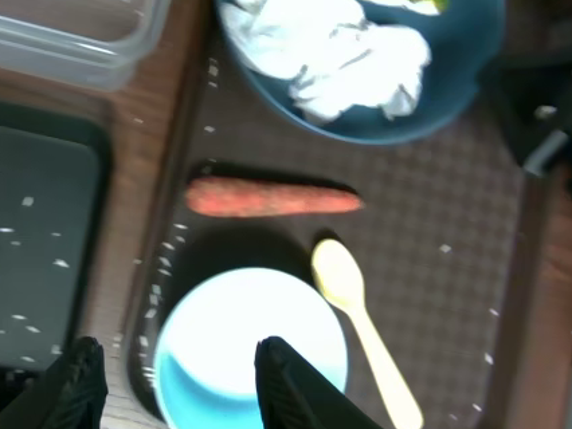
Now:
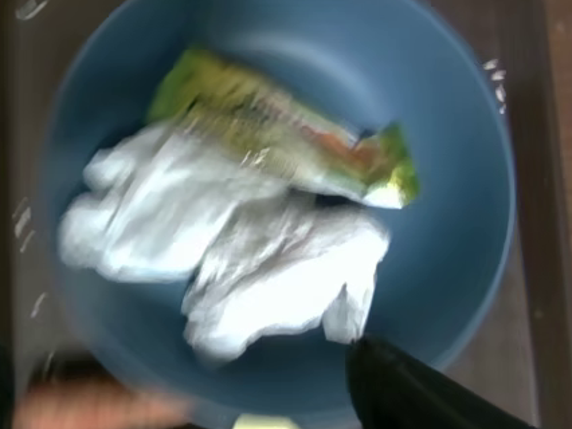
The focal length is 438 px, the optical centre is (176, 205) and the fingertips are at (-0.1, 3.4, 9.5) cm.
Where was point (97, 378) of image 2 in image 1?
[240, 178]
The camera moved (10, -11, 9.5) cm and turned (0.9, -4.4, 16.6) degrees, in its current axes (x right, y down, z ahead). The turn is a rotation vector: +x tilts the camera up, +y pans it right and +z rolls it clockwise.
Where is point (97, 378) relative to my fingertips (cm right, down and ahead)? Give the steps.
Same point in image 1: (240, 178)
Lens distortion: small
With the camera's turn undone = (240, 178) rotated by (-0.9, 4.4, -16.6) degrees = (265, 162)
Parallax in y = 162 − 378 = -216 px
Pixels from centre = 162 − 205 = -43 px
Depth = (focal length × move down − pixels from centre × move ahead) / parallax = (438 × (-11) − (-43) × 9.5) / (-216) = (-4818 − (-408.5)) / (-216) = -4409.5 / (-216) = 20.4 cm
Right of the camera = (x − centre x) × depth / focal length = (97 − 176) × 20.4 / 438 = -3.7 cm
Down from the camera = (y − centre y) × depth / focal length = (378 − 205) × 20.4 / 438 = 8.1 cm
Offset = (right, down, depth) − fingertips = (-3.7, 8.1, 20.4) − (-0.1, 3.4, 9.5) = (-3.6, 4.7, 10.9) cm
Between the fingers? no
